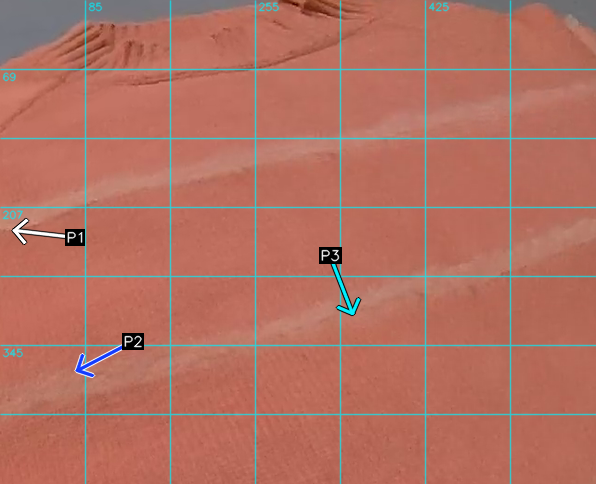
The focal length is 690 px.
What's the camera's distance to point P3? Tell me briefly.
199 mm or so.
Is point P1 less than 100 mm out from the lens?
No.
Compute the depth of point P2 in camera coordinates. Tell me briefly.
180 mm, roughly.
